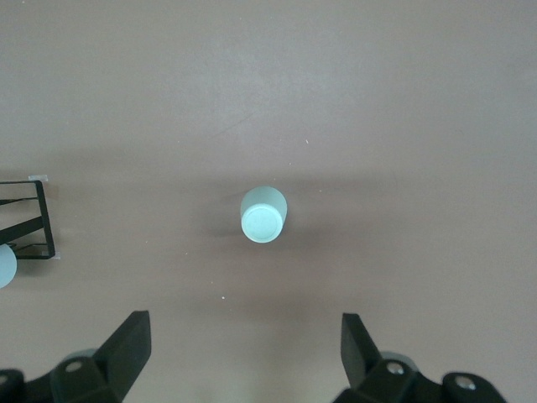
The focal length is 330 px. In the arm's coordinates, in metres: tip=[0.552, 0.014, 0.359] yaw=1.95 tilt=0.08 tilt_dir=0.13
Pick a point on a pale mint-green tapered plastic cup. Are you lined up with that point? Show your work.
Pale mint-green tapered plastic cup: at (263, 206)
Going straight down, the gripper lands at: (264, 206)
Gap right in the picture: about -0.001 m
Gap up in the picture: about 0.000 m
Picture right, in the arm's axes = (cos(yaw), sin(yaw)) = (cos(1.95), sin(1.95)) = (-0.370, 0.929)
Picture up, in the arm's axes = (-sin(yaw), cos(yaw)) = (-0.929, -0.370)
Move = gap right * picture right + gap up * picture up = -0.001 * (-0.370, 0.929) + 0.000 * (-0.929, -0.370) = (0.000, -0.001) m
New position = tip + move = (0.552, 0.014) + (0.000, -0.001) = (0.552, 0.013) m
Length of the move = sqrt(0.000^2 + (-0.001)^2) = 0.001 m
Lined up (within 0.02 m)? 0.001 < 0.02, so yes
